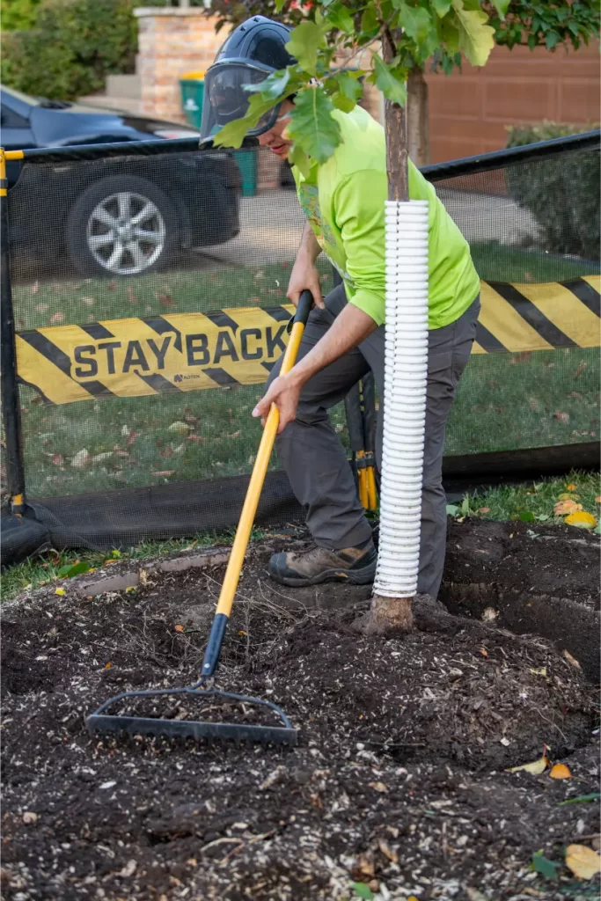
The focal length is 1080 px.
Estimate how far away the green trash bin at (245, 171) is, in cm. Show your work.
Edge pixels: (245, 151), (247, 197)
Actual size ~ 21.4 cm
Size in pixels = sqrt((247 - 245)**2 + (197 - 151)**2) = 46 px
Distance from the camera = focal length * actual size / size in pixels = 1080 * 21.4 / 46 = 502.4 cm
